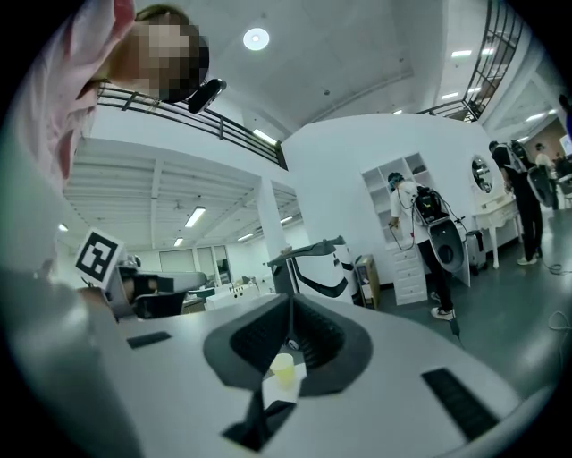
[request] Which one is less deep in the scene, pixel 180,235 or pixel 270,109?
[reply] Closer: pixel 270,109
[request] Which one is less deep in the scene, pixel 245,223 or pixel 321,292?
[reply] Closer: pixel 321,292
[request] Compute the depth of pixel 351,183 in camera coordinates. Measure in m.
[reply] The camera is 2.15 metres from pixel 351,183.
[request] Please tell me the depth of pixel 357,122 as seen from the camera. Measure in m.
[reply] It's roughly 2.02 metres from the lens.
